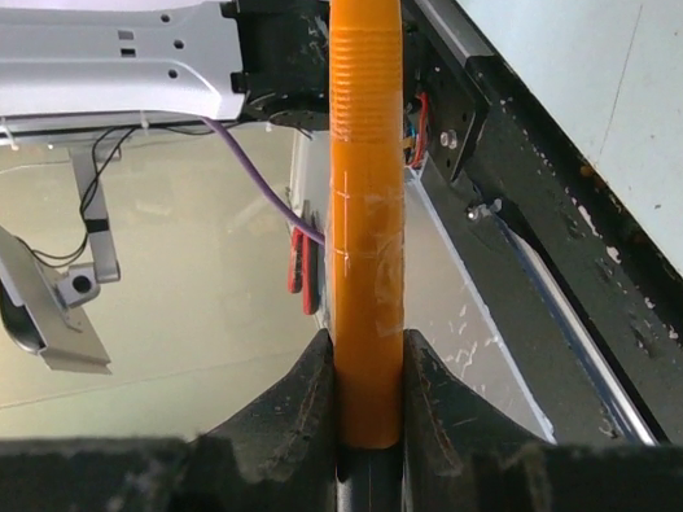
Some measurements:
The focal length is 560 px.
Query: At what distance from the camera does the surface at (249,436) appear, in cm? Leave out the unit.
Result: 7.7
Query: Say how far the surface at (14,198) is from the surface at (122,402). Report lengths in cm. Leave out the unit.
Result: 102.1
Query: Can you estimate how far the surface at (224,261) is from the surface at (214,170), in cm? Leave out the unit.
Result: 26.3
